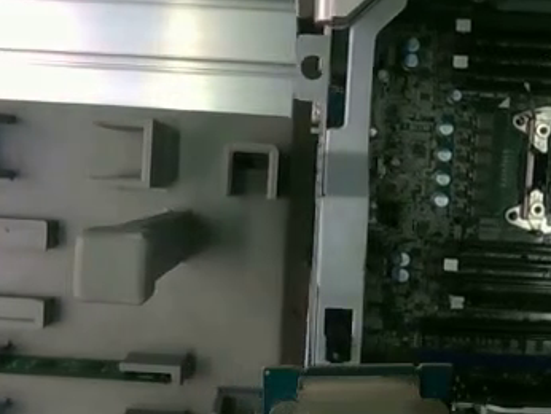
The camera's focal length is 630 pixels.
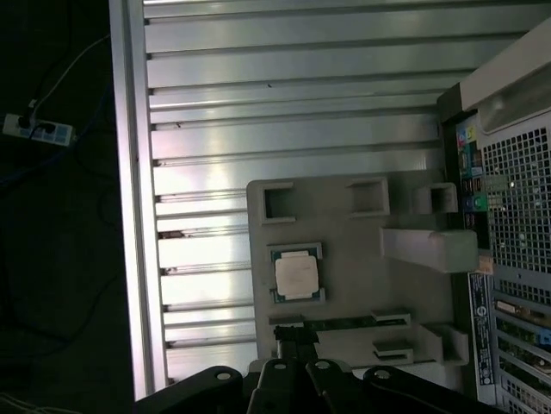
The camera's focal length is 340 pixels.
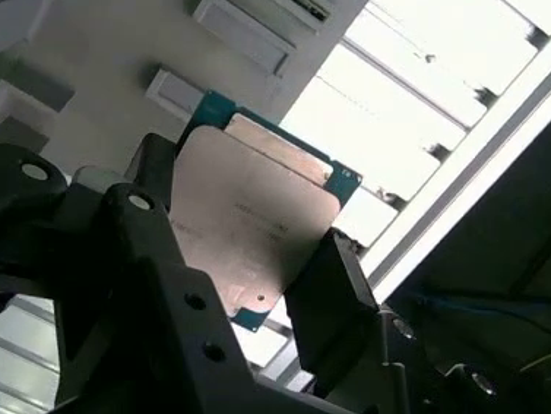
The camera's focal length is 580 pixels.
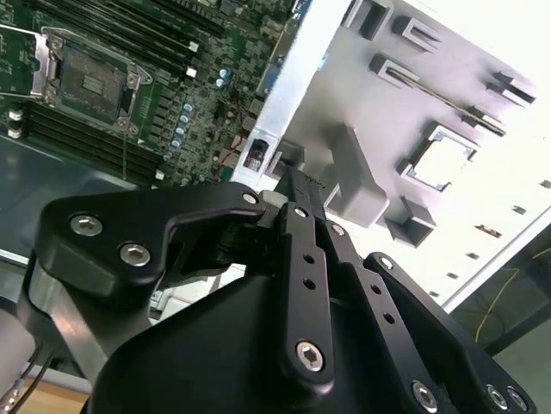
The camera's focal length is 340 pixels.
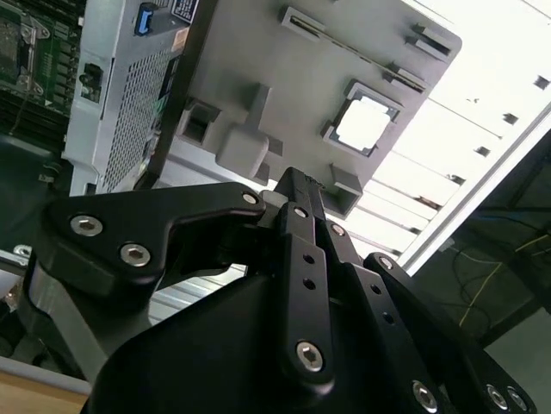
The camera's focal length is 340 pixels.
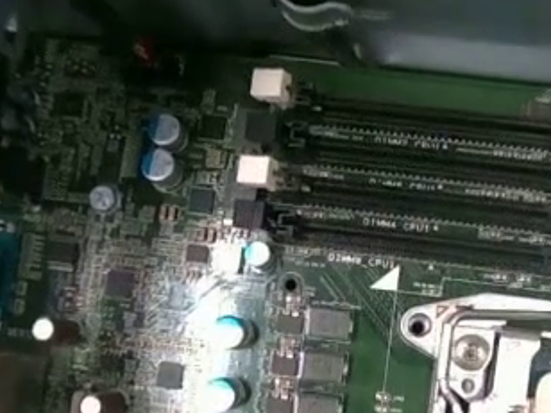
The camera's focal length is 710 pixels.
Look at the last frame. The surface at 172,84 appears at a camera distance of 0.192 m.
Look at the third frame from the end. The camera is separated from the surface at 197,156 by 0.364 m.
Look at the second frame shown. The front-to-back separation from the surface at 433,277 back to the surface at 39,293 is 0.799 m.
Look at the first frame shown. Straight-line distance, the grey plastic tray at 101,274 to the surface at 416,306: 0.198 m.
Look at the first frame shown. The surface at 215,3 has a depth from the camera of 0.383 m.
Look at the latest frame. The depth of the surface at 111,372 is 0.179 m.
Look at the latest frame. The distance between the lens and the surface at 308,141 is 0.175 m.
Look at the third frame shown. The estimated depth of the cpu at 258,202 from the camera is 0.141 m.
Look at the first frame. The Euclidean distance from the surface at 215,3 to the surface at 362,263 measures 0.227 m.
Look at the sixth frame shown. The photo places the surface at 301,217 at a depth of 0.173 m.
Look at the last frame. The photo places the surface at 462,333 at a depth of 0.163 m.
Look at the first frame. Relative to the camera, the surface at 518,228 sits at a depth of 0.366 m.
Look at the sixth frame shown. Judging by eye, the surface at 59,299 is 0.185 m from the camera.
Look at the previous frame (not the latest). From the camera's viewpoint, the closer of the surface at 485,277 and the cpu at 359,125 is the cpu at 359,125.
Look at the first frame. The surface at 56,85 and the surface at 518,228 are 0.292 m apart.
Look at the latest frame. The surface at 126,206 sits 0.187 m from the camera.
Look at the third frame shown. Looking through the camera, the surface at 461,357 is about 1.490 m away.
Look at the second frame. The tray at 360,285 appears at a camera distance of 0.368 m.
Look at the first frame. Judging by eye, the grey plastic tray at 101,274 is 0.250 m from the camera.
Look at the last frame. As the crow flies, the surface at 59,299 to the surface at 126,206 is 0.029 m.
